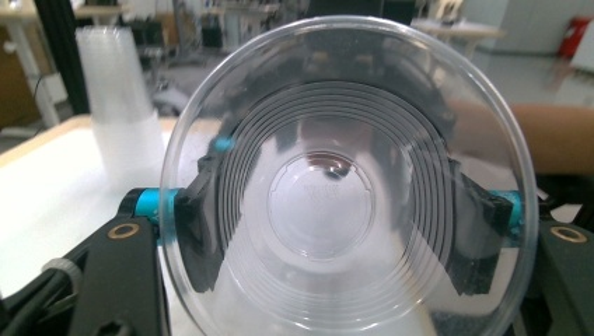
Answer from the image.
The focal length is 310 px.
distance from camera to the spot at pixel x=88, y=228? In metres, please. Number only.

0.314

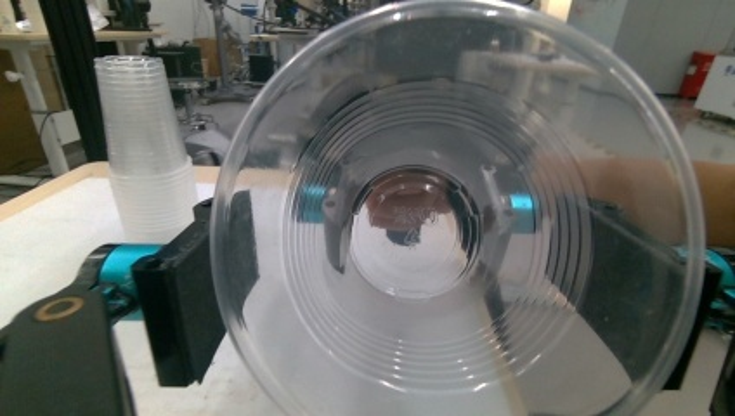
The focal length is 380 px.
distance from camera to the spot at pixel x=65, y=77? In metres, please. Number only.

1.098

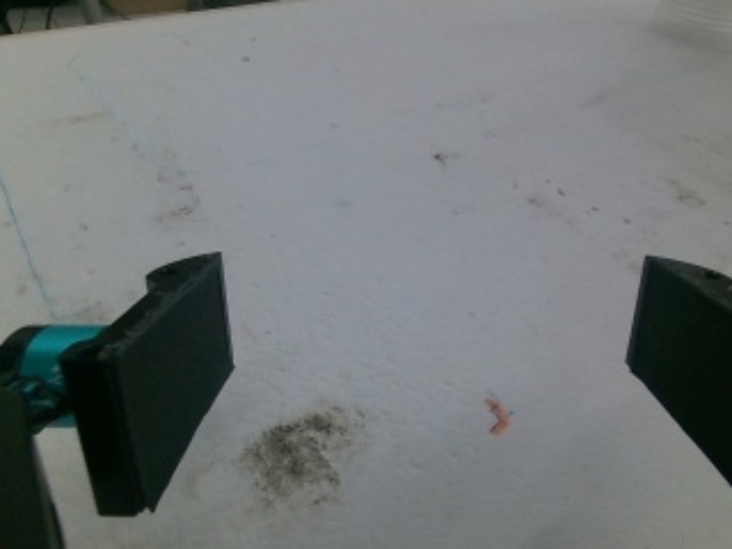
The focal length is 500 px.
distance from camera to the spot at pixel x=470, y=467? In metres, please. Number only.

0.128

